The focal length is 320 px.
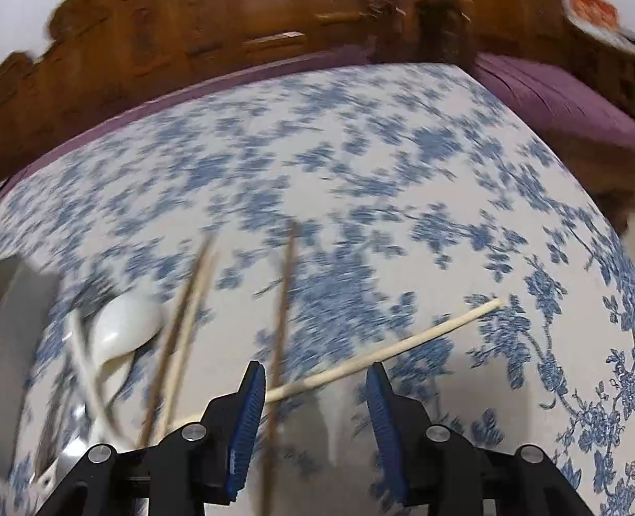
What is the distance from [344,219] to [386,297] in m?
0.07

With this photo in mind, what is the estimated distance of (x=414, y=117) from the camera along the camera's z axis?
0.32 metres

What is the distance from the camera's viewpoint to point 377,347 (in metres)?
0.16

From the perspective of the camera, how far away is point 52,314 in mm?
220

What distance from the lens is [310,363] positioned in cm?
16.3

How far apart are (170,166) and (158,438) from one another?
0.30m

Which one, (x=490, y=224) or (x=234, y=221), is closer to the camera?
(x=490, y=224)

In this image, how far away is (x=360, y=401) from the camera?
14.6cm

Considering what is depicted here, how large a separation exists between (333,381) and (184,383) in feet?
0.28

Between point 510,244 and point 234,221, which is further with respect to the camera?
point 234,221

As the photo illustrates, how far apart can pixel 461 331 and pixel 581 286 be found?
102mm

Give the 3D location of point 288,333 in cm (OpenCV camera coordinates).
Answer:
(-1.6, 4.2, 17.7)

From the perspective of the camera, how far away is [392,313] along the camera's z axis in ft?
0.57

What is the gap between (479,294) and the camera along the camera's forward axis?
174 mm

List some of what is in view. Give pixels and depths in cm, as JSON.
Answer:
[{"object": "pale chopstick", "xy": [396, 347], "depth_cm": 15.8}, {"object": "dark chopstick", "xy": [280, 336], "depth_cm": 17.6}]

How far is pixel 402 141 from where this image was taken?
0.29 m

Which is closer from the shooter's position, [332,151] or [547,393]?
[547,393]

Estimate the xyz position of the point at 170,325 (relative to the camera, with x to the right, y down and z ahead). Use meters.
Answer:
(-0.096, 0.043, 0.192)
